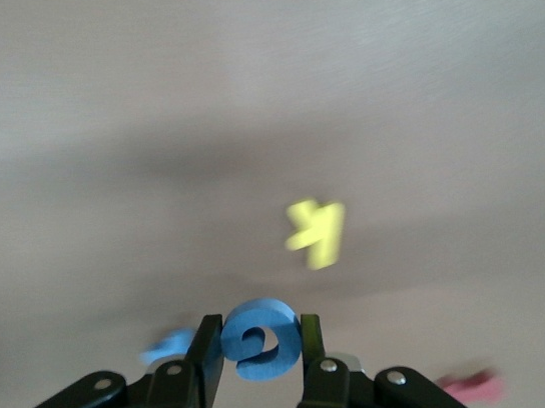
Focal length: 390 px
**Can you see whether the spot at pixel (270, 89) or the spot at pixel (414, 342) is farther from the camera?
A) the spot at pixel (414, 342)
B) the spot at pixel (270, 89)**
A)

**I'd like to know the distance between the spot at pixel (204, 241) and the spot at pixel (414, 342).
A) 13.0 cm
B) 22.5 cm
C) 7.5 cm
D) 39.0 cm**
A)

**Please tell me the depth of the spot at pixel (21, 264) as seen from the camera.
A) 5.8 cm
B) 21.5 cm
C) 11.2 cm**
B)

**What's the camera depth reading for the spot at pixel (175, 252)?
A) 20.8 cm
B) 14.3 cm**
A)

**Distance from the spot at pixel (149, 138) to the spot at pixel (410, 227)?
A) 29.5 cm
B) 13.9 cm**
B)

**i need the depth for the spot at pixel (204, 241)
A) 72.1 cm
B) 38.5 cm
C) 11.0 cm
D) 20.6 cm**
D)

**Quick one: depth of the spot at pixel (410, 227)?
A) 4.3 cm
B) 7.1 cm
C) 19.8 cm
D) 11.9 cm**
C)

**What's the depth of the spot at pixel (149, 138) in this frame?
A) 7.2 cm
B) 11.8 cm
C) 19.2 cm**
C)

